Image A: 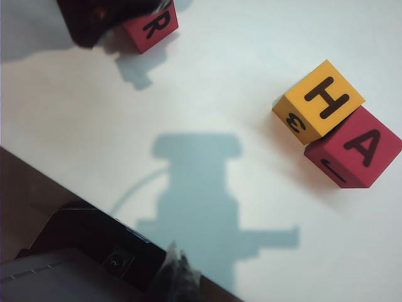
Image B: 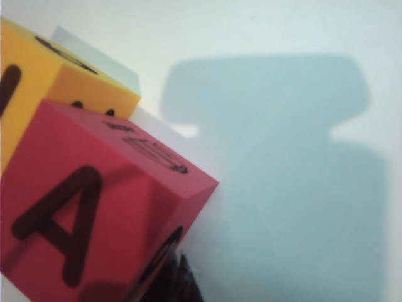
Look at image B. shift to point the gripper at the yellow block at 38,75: Left: 2 in, then up: 2 in.
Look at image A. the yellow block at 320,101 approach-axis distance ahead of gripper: 7 in.
